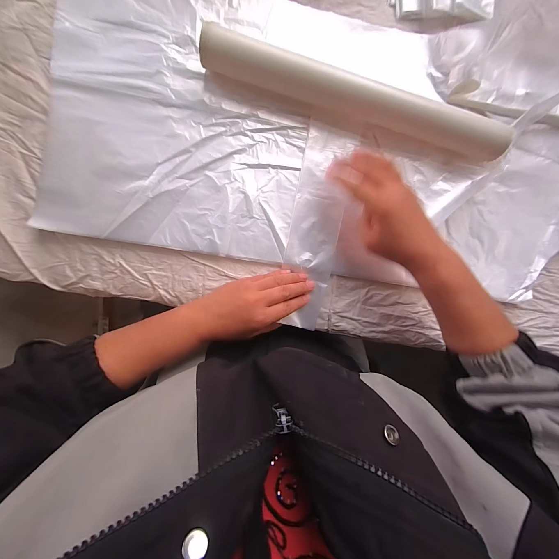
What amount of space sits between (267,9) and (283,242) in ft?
0.903

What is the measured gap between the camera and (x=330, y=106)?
1.021 ft

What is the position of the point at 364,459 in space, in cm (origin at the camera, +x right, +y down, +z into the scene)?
(4.5, 9.6, 13.9)

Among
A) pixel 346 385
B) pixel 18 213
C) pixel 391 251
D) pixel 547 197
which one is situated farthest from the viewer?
pixel 547 197

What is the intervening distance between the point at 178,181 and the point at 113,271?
0.445ft

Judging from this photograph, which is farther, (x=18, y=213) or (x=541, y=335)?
(x=541, y=335)

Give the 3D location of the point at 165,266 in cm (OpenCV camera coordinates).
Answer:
(-14.2, -1.7, 32.4)

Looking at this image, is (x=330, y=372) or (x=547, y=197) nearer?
(x=330, y=372)

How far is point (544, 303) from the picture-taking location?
358mm

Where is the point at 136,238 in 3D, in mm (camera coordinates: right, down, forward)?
(-168, -49, 307)

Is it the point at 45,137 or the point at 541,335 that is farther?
the point at 541,335

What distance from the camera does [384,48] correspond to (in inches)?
12.70

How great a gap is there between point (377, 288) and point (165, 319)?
0.858 ft

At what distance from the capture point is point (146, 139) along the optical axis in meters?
0.301

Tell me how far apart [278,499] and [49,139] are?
0.429 meters

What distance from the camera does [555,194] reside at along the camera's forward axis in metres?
0.344

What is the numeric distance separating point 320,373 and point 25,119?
42.2 centimetres

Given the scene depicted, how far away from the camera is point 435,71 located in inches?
12.64

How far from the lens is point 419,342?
1.165 ft

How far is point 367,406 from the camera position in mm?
164

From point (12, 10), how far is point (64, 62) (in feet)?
0.262

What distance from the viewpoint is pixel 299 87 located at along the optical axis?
0.987 feet

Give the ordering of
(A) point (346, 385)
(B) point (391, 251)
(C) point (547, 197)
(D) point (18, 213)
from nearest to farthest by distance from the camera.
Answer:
(A) point (346, 385), (B) point (391, 251), (D) point (18, 213), (C) point (547, 197)
